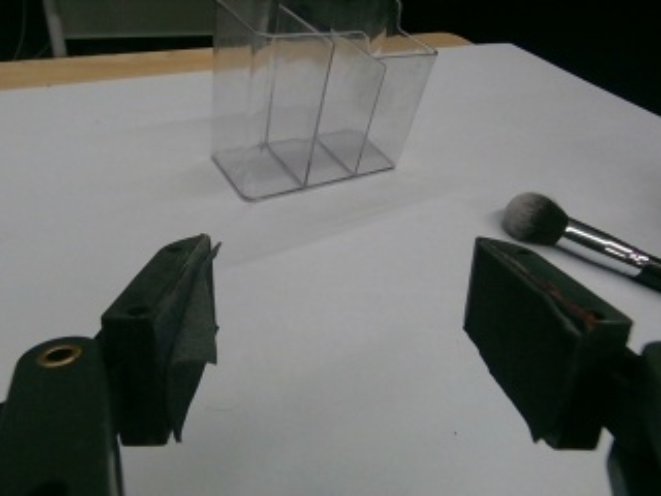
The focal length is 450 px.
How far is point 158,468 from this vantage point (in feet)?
0.514

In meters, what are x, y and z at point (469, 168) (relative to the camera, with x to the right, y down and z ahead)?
(0.111, -0.064, 0.368)

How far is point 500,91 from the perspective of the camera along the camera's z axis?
1.652 ft

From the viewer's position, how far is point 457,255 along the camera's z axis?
28.3 centimetres

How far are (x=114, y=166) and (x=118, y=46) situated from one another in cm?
154.2

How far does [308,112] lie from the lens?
253 mm

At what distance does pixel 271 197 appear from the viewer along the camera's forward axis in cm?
28.7

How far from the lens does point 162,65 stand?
438 mm

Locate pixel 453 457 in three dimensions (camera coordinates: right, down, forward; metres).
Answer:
(0.050, 0.086, 0.186)

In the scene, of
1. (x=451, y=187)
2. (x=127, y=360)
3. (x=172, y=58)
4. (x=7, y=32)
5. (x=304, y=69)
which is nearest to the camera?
(x=127, y=360)

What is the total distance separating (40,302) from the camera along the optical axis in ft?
0.637

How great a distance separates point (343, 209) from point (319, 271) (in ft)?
0.200

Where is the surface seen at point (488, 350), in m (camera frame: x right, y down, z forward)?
(0.033, 0.021, 0.096)

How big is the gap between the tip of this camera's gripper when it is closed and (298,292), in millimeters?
122

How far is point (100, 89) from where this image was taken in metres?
0.343

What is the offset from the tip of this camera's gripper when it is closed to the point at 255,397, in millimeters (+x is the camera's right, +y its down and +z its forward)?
(-33, 55, 71)

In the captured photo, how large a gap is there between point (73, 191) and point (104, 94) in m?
0.127

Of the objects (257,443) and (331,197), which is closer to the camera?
(257,443)

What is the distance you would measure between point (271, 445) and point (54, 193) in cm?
19.0

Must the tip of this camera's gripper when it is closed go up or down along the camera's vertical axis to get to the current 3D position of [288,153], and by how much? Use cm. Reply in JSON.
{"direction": "up", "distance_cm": 6.4}

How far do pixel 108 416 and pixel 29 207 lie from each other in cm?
23.2

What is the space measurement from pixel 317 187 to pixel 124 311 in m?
0.242

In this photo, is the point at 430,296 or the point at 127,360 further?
the point at 430,296

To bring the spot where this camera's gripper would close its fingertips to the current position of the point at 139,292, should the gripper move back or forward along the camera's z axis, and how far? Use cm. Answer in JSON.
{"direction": "back", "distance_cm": 3.9}

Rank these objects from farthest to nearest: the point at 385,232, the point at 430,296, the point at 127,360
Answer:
the point at 385,232, the point at 430,296, the point at 127,360

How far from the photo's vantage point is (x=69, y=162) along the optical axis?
0.271 metres
